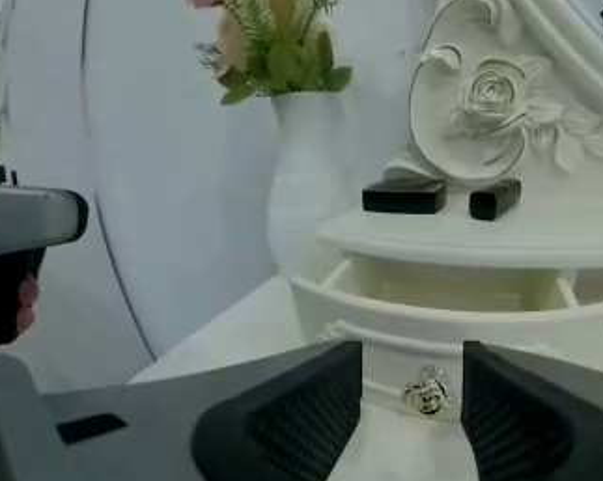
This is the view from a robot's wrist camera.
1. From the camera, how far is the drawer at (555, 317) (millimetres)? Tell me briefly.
The camera is 87 mm from the drawer at (555, 317).
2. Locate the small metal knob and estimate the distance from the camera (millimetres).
(426, 392), 119 mm
